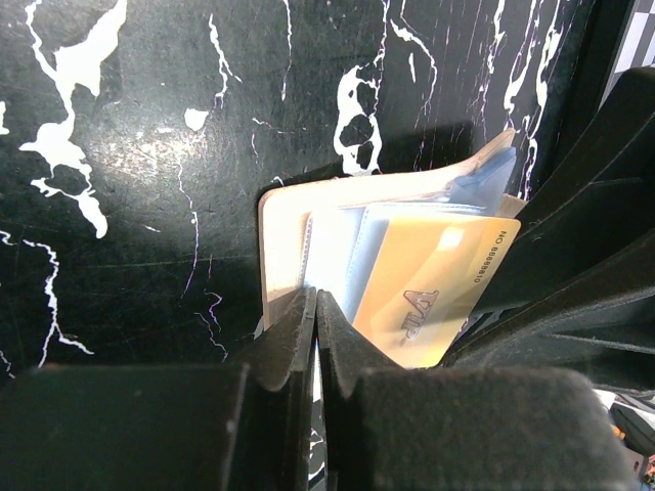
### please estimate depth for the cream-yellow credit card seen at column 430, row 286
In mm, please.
156 mm

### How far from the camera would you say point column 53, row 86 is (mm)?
76 mm

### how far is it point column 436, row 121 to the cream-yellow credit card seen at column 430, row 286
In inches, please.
2.9 in

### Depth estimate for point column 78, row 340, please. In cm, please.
9.8 cm

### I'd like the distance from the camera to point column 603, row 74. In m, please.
0.263 m

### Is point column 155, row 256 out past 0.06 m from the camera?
Yes

